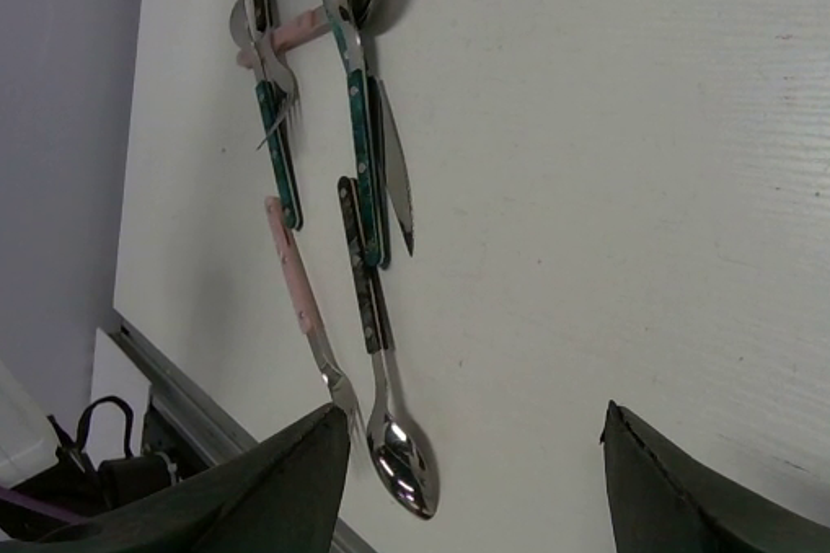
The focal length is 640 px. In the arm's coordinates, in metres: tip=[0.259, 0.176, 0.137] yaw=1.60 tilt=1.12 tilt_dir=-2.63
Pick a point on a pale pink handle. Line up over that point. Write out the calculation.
Pale pink handle: at (297, 283)
Going straight down, the gripper lands at: (715, 400)
Gap right in the picture ≈ -0.291 m
Gap up in the picture ≈ 0.068 m
Picture right, in the arm's axes = (cos(yaw), sin(yaw)) = (cos(1.60), sin(1.60)) = (-0.029, 1.000)
Picture up, in the arm's axes = (-sin(yaw), cos(yaw)) = (-1.000, -0.029)
Move = gap right * picture right + gap up * picture up = -0.291 * (-0.029, 1.000) + 0.068 * (-1.000, -0.029) = (-0.060, -0.293) m
Target = tip + move = (0.259, 0.176) + (-0.060, -0.293) = (0.199, -0.117) m
Length of the move = sqrt((-0.060)^2 + (-0.293)^2) = 0.299 m
Lined up before the move (within 0.02 m)? 0.299 >= 0.02, so no
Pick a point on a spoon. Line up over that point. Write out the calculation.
Spoon: at (410, 478)
Going straight down, the gripper lands at: (715, 400)
Gap right in the picture ≈ -0.175 m
Gap up in the picture ≈ -0.050 m
Picture right, in the arm's axes = (cos(yaw), sin(yaw)) = (cos(1.60), sin(1.60)) = (-0.029, 1.000)
Picture up, in the arm's axes = (-sin(yaw), cos(yaw)) = (-1.000, -0.029)
Move = gap right * picture right + gap up * picture up = -0.175 * (-0.029, 1.000) + (-0.050) * (-1.000, -0.029) = (0.055, -0.174) m
Target = tip + move = (0.259, 0.176) + (0.055, -0.174) = (0.314, 0.002) m
Length of the move = sqrt(0.055^2 + (-0.174)^2) = 0.182 m
Lined up before the move (within 0.02 m)? 0.182 >= 0.02, so no
